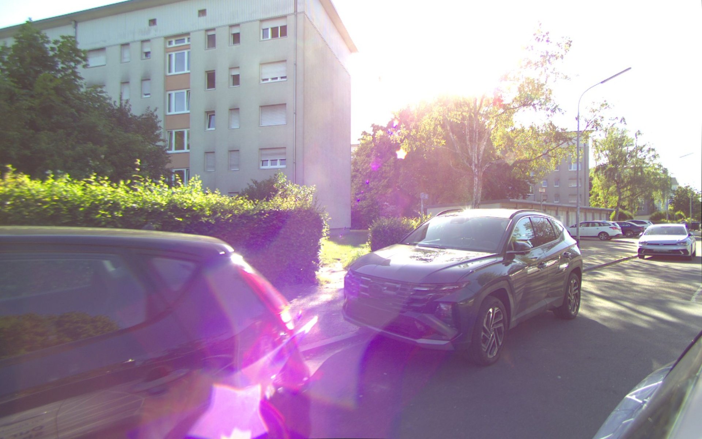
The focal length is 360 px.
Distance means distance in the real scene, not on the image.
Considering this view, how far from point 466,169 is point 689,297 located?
816 inches

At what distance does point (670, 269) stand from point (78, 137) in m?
17.5

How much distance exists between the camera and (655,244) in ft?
48.7

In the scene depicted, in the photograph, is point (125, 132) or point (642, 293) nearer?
point (642, 293)

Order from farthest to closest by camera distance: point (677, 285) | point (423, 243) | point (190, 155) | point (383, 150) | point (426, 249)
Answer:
1. point (383, 150)
2. point (190, 155)
3. point (677, 285)
4. point (423, 243)
5. point (426, 249)

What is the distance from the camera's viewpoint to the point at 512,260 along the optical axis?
13.7 feet

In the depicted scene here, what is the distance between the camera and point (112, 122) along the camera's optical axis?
11.1m

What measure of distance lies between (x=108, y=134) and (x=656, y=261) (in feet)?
59.9

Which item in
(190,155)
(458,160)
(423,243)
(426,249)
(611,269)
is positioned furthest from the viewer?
(458,160)

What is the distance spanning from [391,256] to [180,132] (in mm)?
26407

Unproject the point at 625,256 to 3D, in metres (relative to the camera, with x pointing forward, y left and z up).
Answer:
(14.45, -11.13, -1.58)

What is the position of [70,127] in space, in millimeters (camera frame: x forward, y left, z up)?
(10322, 7843, 2415)

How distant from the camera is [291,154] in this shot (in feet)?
73.5

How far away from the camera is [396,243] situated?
4954 mm

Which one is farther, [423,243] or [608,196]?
[608,196]

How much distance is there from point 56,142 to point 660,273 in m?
16.6

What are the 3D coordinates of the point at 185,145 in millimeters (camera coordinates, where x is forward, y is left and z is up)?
(27390, 12098, 5064)

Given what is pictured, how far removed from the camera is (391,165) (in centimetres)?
4670

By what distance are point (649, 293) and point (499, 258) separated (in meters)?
5.55

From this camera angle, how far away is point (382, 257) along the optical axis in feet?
14.2

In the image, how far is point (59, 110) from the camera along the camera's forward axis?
10.3m

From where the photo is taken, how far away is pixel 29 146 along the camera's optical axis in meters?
8.95

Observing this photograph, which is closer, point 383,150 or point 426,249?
point 426,249
